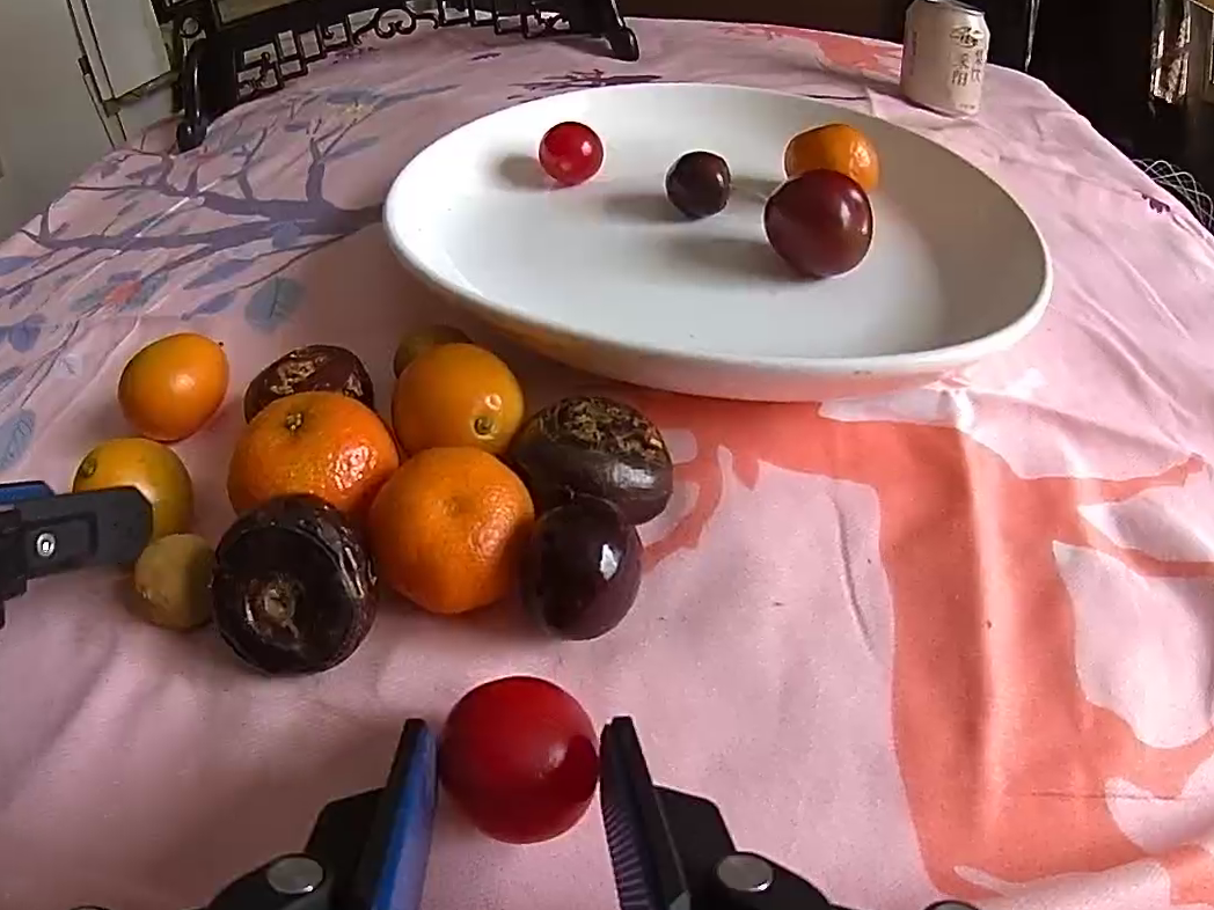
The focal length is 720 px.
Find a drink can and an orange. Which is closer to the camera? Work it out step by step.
Drink can: pixel (945, 36), depth ≈ 32.3 cm
Orange: pixel (450, 522), depth ≈ 15.2 cm
Comparison: 15.2 < 32.3
Closer: orange
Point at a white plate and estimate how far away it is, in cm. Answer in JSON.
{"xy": [618, 287], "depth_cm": 23.3}
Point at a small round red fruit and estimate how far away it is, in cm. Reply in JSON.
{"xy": [520, 763], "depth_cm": 11.4}
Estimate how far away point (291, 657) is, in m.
0.152
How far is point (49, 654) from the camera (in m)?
0.172
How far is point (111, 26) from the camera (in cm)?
97.4
